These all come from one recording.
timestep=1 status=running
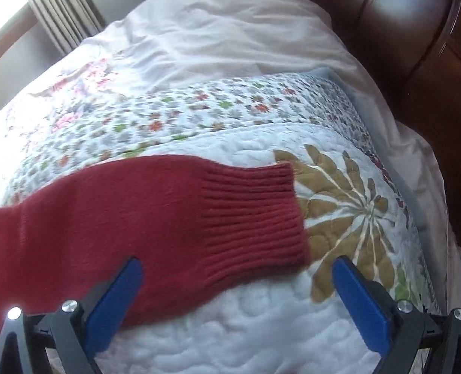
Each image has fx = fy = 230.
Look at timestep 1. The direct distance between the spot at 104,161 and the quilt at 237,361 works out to 6.7 in.
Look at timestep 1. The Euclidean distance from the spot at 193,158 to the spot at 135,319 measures 4.6 in.
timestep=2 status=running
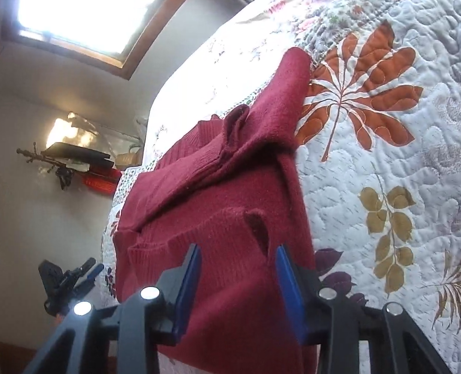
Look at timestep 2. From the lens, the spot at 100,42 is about 66.6 in away.
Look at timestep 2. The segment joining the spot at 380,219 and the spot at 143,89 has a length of 102.1 in.
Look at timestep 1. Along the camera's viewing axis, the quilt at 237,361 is 4.2 in out.
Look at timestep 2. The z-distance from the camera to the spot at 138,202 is 17.8 in.
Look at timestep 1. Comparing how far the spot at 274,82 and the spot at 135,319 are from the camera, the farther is the spot at 274,82.
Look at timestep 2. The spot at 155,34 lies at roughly 64.2 in from the camera.
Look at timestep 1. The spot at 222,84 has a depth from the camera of 9.0 in.
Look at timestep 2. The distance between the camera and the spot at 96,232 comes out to 92.6 in.
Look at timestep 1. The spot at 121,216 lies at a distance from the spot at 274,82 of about 8.5 in.
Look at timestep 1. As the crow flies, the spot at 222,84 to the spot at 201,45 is 11.3 in.
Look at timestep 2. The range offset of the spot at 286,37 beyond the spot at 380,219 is 16.3 in.
